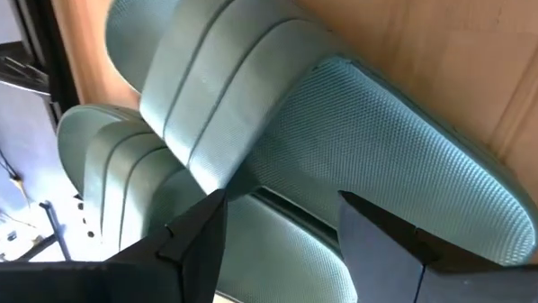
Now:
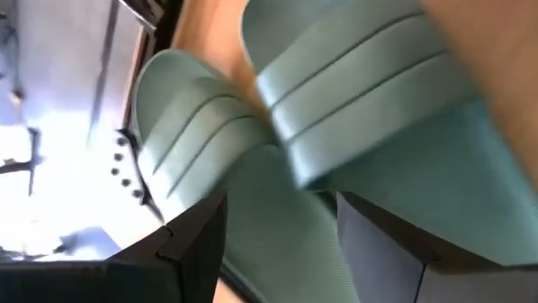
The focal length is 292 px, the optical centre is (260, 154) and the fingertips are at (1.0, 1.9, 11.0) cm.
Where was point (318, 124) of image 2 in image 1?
[202, 135]
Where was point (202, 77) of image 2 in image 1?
[107, 124]
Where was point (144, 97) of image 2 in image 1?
[69, 161]
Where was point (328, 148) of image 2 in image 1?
[222, 153]
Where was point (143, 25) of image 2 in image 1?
[40, 96]
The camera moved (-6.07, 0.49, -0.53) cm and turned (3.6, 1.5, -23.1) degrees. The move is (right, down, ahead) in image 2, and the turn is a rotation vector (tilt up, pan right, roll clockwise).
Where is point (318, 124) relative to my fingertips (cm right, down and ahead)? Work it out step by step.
In image 1: (202, 135)
Lens distortion: small
Without the rotation = (202, 135) rotated by (-3.6, -1.5, 23.1) degrees = (203, 130)
Parallax in x = 203 - 318 = -115 px
Pixels from centre = 203 - 260 = -57 px
Depth = (focal length * move right - pixels from centre * move ahead) / parallax = (292 * (-6.07) - (-57) * (-0.53)) / (-115) = (-1772.44 - 30.21) / (-115) = -1802.65 / (-115) = 15.7 cm
Right of the camera = (x - centre x) * depth / focal length = (318 - 260) * 15.7 / 292 = 3.1 cm
Down from the camera = (y - centre y) * depth / focal length = (124 - 154) * 15.7 / 292 = -1.6 cm
From the fingertips = (right, down, depth) - fingertips = (3.1, -1.6, 15.7) - (1.0, 1.9, 11.0) = (2.1, -3.5, 4.7) cm
Between the fingers? no
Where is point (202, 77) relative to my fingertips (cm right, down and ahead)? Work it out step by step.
In image 1: (107, 124)
Lens distortion: small
Without the rotation = (107, 124) rotated by (-3.6, -1.5, 23.1) degrees = (120, 83)
Parallax in x = 120 - 202 = -82 px
Pixels from centre = 120 - 260 = -140 px
Depth = (focal length * move right - pixels from centre * move ahead) / parallax = (292 * (-6.07) - (-140) * (-0.53)) / (-82) = (-1772.44 - 74.2) / (-82) = -1846.64 / (-82) = 22.5 cm
Right of the camera = (x - centre x) * depth / focal length = (202 - 260) * 22.5 / 292 = -4.5 cm
Down from the camera = (y - centre y) * depth / focal length = (77 - 154) * 22.5 / 292 = -5.9 cm
From the fingertips = (right, down, depth) - fingertips = (-4.5, -5.9, 22.5) - (1.0, 1.9, 11.0) = (-5.5, -7.8, 11.5) cm
Between the fingers? no
